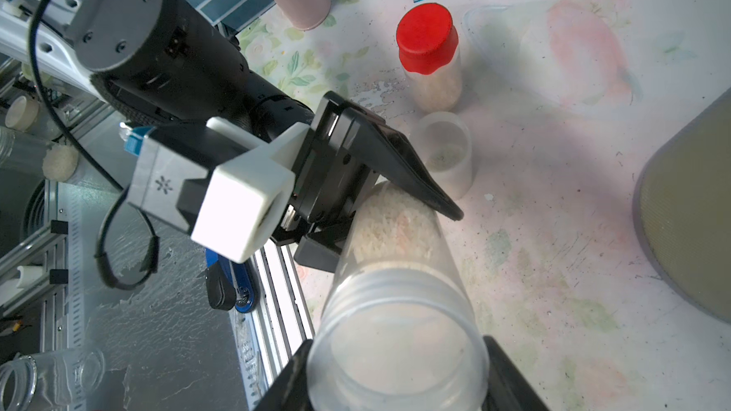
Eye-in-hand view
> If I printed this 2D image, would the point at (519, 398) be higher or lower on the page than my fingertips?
lower
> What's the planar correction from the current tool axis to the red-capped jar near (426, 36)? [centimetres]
right 3.8 cm, up 9.3 cm
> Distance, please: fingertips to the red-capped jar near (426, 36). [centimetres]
~30.8 cm
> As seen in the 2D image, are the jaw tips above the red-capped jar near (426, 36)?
no
